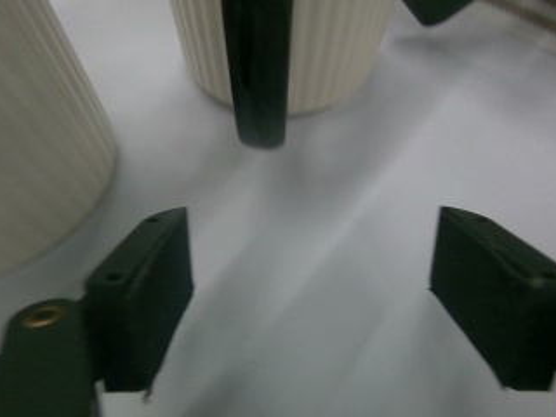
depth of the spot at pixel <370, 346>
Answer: ~0.11 meters.
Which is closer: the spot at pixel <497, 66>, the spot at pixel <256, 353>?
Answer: The spot at pixel <256, 353>.
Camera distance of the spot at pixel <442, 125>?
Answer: ~0.15 meters.
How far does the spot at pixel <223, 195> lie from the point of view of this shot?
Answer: ~0.14 meters.
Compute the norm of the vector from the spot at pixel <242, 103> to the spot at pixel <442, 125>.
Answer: ~0.10 meters.
